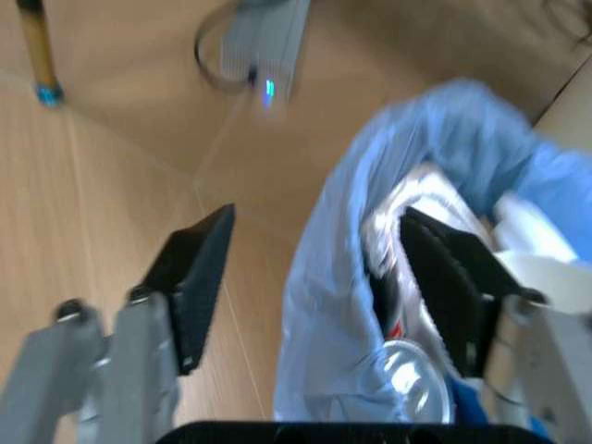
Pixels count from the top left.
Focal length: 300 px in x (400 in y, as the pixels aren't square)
farther object (the puffy light-blue bag seen at (444, 139) | the spot at (236, 331)): spot at (236, 331)
depth at the spot at (287, 96) (millimetres): 571
closer to viewer the spot at (150, 78) vs the spot at (43, 43): spot at (43, 43)
depth difference (the spot at (240, 105) farther than the spot at (243, 247)) (millimetres): 109
